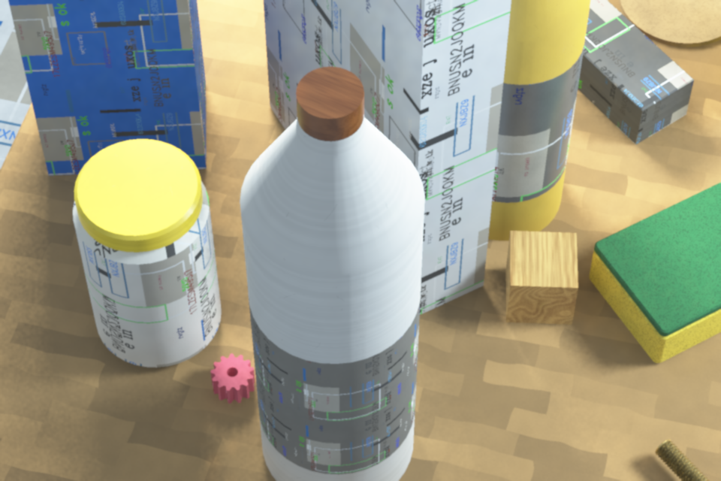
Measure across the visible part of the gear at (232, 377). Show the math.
Physical size ~ 2.6 cm
Endpoints: (230, 354), (235, 399)
Size in the image = sqrt((235 - 230)**2 + (399 - 354)**2) = 45 px
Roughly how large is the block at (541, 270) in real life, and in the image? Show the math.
Physical size ~ 5.5 cm
Endpoints: (540, 322), (543, 231)
Size in the image = sqrt((543 - 540)**2 + (322 - 231)**2) = 91 px
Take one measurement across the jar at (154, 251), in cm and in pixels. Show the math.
Physical size ~ 7.4 cm
Endpoints: (82, 260), (213, 245)
Size in the image = sqrt((213 - 82)**2 + (260 - 245)**2) = 132 px
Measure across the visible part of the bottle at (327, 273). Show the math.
Physical size ~ 8.5 cm
Endpoints: (246, 273), (420, 273)
Size in the image = 420 - 246 = 174 px
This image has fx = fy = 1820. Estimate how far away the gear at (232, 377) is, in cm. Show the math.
Depth = focal length * physical size / size in the image = 1820 * 2.6 / 45 = 105.2 cm
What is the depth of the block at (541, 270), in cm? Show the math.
Depth = focal length * physical size / size in the image = 1820 * 5.5 / 91 = 110.0 cm
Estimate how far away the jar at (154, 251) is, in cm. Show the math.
Depth = focal length * physical size / size in the image = 1820 * 7.4 / 132 = 102.0 cm
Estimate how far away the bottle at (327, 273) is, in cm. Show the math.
Depth = focal length * physical size / size in the image = 1820 * 8.5 / 174 = 88.9 cm
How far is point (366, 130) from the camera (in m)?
0.82
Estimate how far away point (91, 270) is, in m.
1.02
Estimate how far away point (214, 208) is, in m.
1.15
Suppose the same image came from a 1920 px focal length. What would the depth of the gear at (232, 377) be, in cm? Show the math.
Depth = focal length * physical size / size in the image = 1920 * 2.6 / 45 = 110.9 cm
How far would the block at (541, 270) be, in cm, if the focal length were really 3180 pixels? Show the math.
Depth = focal length * physical size / size in the image = 3180 * 5.5 / 91 = 192.2 cm
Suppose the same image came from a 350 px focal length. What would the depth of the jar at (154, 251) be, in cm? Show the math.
Depth = focal length * physical size / size in the image = 350 * 7.4 / 132 = 19.6 cm
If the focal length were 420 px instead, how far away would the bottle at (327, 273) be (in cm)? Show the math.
Depth = focal length * physical size / size in the image = 420 * 8.5 / 174 = 20.5 cm
